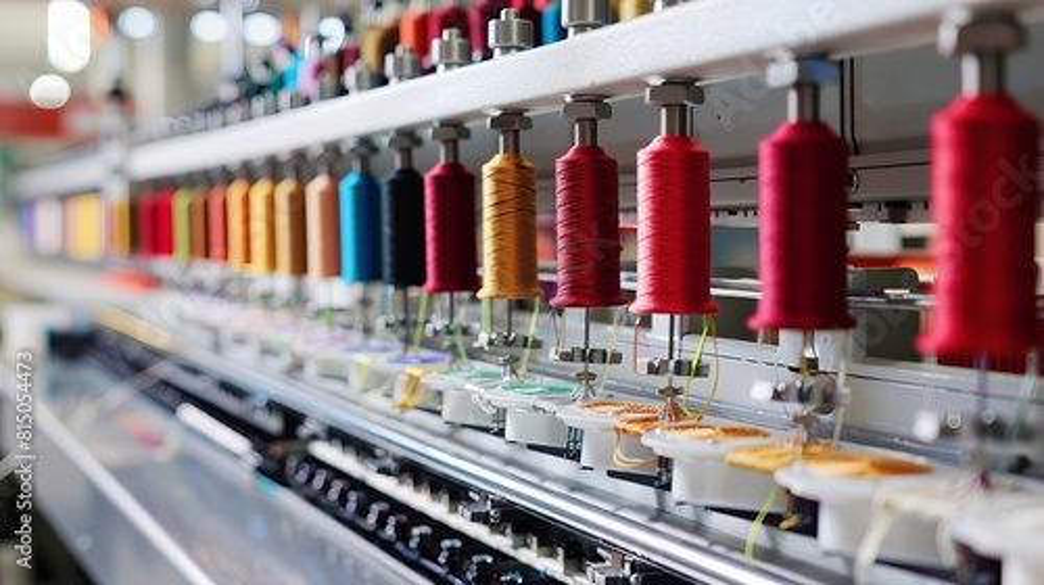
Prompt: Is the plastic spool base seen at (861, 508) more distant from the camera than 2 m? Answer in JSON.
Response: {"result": false}

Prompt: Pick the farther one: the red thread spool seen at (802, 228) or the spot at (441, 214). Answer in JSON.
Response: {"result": "spot at (441, 214)"}

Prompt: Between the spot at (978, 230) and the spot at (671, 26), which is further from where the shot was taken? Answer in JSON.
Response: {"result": "spot at (671, 26)"}

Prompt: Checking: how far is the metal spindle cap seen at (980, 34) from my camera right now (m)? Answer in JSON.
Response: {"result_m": 0.913}

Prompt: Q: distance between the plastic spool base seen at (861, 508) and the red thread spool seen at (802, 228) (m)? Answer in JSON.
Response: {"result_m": 0.150}

